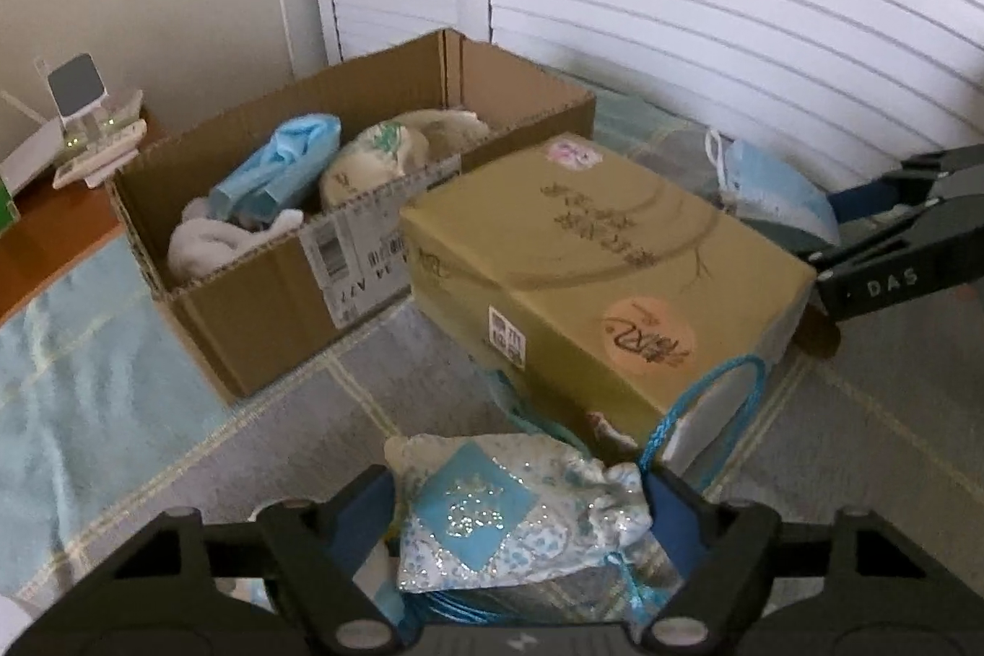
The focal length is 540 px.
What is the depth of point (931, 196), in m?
0.182
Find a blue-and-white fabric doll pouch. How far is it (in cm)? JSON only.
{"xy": [497, 510], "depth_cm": 13.9}
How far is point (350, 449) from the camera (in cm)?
19.9
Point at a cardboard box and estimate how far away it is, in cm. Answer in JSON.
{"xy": [573, 268], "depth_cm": 17.2}
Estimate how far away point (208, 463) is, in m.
0.192
